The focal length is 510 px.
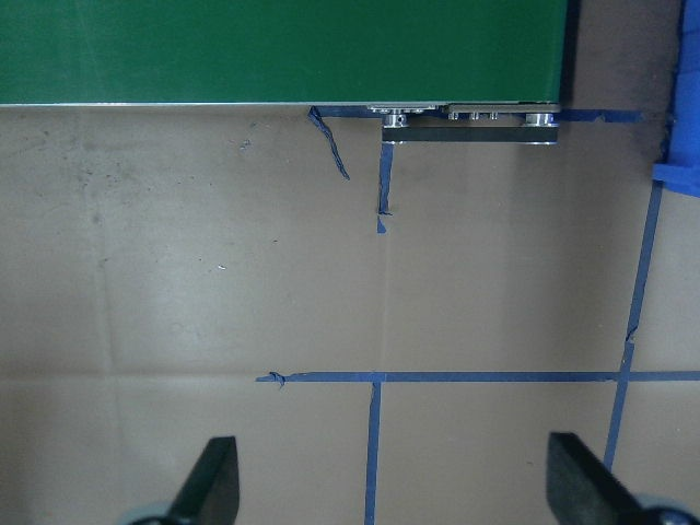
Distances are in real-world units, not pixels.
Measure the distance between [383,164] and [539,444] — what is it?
12.45 inches

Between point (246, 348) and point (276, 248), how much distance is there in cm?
9.8

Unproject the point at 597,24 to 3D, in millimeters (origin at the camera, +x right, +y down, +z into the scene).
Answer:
(197, -191, 407)

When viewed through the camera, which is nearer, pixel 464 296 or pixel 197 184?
pixel 197 184

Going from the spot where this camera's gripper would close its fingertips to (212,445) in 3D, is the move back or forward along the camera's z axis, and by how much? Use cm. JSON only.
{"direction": "back", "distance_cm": 2.2}

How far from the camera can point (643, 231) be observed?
1.485 ft

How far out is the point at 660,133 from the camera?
1.414 feet

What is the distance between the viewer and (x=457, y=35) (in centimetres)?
34.1

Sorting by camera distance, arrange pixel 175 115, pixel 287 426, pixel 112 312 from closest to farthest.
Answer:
pixel 175 115 < pixel 112 312 < pixel 287 426

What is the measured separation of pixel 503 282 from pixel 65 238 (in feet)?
1.27

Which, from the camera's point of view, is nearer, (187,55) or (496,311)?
(187,55)

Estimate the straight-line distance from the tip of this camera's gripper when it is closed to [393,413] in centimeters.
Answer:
34.2

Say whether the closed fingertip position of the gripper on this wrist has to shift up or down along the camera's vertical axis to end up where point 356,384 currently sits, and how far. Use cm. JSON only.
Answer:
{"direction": "down", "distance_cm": 5.7}

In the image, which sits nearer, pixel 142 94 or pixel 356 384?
pixel 142 94

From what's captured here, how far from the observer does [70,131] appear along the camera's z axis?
415 millimetres

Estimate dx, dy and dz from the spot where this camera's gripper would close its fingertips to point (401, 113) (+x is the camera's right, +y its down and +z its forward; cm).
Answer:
(2.4, -16.6, 20.8)

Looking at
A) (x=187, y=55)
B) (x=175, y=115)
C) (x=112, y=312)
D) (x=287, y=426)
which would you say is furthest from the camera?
(x=287, y=426)

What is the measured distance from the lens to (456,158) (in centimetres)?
43.1

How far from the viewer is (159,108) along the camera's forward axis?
0.41 meters

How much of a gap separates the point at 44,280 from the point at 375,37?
0.35 meters

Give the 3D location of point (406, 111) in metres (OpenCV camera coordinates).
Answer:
(0.039, -0.108, 0.364)

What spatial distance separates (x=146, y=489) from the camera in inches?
19.75

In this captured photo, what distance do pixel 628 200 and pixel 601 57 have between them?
0.12m

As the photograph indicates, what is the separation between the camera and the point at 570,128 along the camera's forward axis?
1.402ft

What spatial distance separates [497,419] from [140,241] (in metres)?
0.37

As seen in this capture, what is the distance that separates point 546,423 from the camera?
0.50 m

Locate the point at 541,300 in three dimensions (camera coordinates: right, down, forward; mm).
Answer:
(173, 34, 465)
